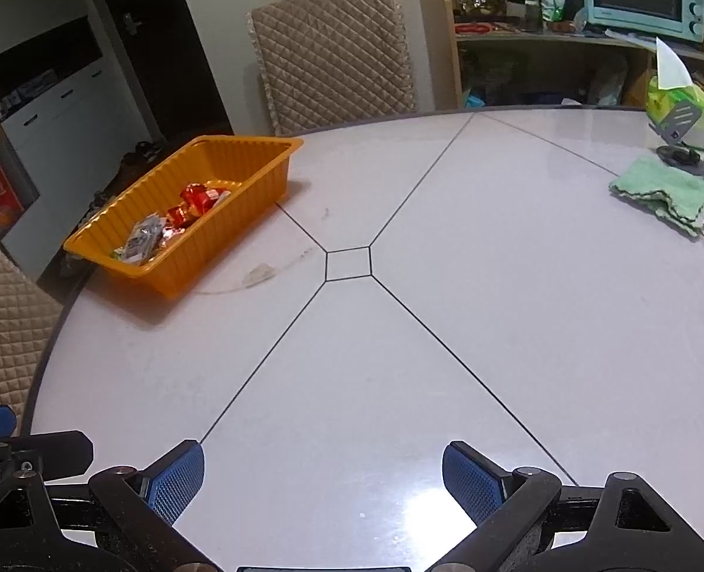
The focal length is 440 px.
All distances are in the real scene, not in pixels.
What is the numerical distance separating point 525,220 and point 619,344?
0.18m

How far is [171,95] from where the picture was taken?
112.41 inches

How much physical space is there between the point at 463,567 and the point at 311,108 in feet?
4.37

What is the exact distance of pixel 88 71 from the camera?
7.537ft

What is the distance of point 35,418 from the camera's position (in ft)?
1.19

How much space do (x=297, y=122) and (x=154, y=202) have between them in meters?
0.80

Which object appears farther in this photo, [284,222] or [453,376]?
[284,222]

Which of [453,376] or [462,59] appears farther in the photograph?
[462,59]

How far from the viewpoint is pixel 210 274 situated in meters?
0.47

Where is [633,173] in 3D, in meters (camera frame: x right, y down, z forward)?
(0.353, -0.152, 0.459)

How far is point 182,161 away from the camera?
60.4 cm

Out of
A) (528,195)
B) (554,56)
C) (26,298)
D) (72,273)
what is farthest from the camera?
(72,273)

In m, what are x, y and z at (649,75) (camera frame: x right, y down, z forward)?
(0.850, -0.631, 0.941)

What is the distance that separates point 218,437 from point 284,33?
1160mm

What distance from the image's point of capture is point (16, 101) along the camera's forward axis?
6.013ft

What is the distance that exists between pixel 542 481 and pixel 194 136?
10.948 ft

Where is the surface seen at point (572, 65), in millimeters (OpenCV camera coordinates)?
(777, -800, 1273)

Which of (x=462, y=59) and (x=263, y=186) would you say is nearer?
(x=263, y=186)

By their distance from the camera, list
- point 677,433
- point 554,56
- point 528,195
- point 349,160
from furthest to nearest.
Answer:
point 554,56 > point 349,160 > point 528,195 > point 677,433

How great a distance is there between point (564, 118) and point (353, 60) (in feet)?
2.36

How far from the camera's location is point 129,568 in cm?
4.8

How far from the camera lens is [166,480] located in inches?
3.57

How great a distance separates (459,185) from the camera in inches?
20.44
